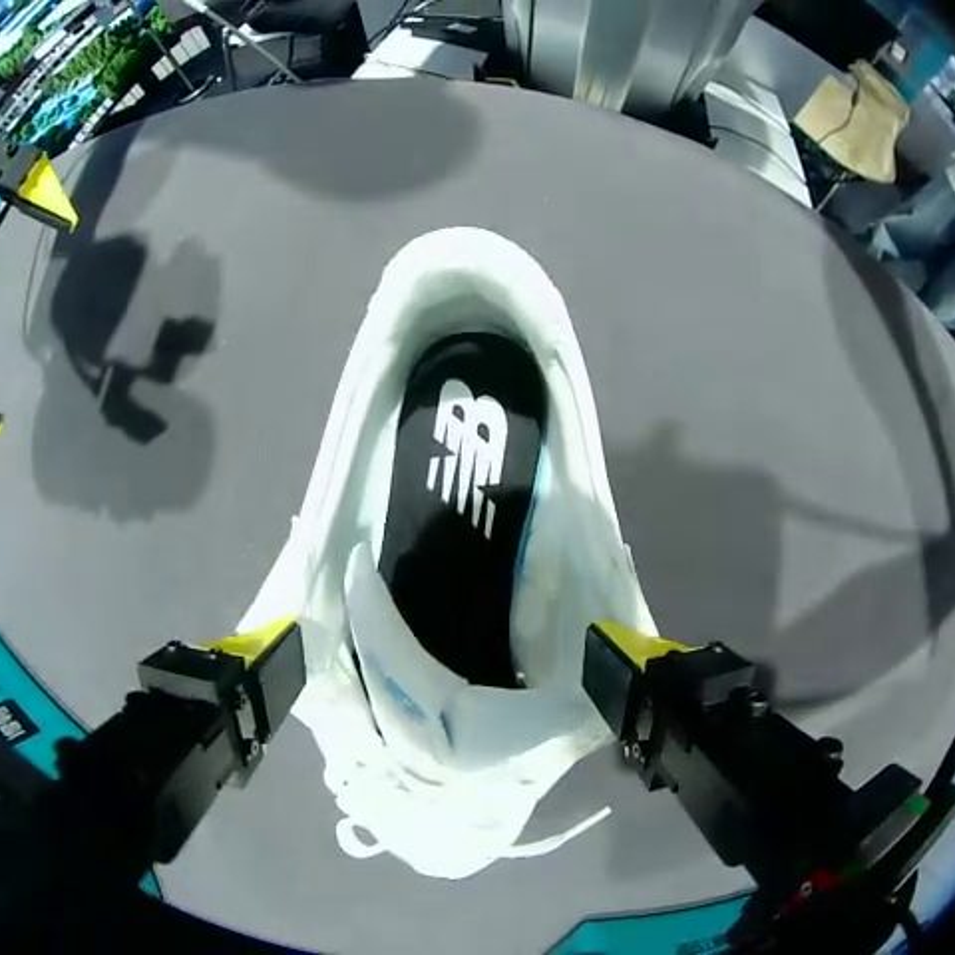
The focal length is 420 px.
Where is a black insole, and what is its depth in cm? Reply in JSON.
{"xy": [474, 406], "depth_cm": 16.7}
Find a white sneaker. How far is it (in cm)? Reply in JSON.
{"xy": [458, 516], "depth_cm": 16.8}
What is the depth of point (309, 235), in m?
0.22
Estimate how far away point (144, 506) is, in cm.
21.4
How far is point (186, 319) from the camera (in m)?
0.22
